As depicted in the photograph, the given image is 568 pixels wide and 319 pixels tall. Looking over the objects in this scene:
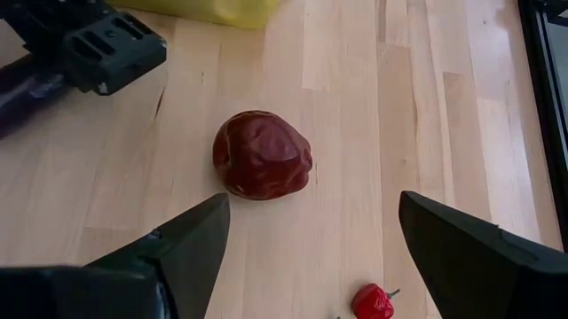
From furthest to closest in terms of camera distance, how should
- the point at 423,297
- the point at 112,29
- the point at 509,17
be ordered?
the point at 509,17
the point at 423,297
the point at 112,29

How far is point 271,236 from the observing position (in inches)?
10.89

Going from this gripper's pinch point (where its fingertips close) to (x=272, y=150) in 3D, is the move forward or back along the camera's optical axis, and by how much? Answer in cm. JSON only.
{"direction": "forward", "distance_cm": 11.4}

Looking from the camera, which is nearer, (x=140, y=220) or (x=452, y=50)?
(x=140, y=220)

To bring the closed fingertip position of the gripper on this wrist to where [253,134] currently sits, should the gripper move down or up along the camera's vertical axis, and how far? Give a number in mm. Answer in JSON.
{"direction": "up", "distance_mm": 39}

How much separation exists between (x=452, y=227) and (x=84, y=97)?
0.311 m

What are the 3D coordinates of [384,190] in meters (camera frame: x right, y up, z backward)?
(0.112, -0.033, -0.314)

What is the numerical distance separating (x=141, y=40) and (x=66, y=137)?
0.453 feet

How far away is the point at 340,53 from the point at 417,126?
0.127m

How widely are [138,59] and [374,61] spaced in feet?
0.902

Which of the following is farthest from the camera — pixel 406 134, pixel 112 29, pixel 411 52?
pixel 411 52

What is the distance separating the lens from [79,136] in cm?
26.0

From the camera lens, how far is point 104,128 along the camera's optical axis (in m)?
0.266

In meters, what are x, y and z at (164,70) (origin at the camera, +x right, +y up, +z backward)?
(-0.120, 0.092, -0.292)

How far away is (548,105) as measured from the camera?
1.268 ft

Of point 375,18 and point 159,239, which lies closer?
point 159,239

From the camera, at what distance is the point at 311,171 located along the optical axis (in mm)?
302

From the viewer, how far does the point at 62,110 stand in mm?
262

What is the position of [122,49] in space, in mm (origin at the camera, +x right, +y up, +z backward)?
(-99, 69, -177)

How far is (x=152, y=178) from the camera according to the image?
0.265 metres

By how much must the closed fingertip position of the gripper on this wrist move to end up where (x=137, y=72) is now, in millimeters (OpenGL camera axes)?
(-105, 76, -77)

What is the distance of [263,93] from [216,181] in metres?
0.107

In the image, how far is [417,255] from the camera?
0.303 ft

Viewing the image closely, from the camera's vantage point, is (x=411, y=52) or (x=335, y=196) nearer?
(x=335, y=196)

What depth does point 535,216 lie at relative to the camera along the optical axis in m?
0.350

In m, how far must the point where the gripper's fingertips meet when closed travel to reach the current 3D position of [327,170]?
0.200

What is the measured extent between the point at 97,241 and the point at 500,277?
0.278m
